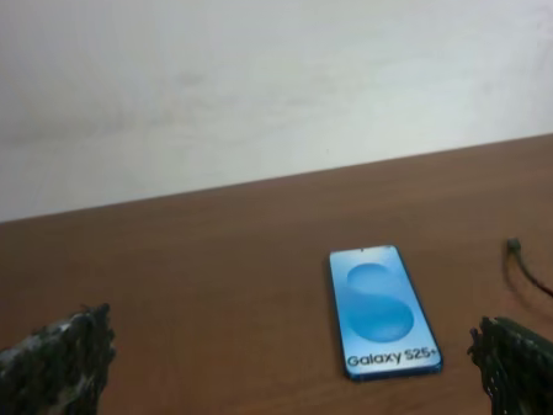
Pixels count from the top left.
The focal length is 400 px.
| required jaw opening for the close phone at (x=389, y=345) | 75 mm |
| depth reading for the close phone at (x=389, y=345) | 321 mm |
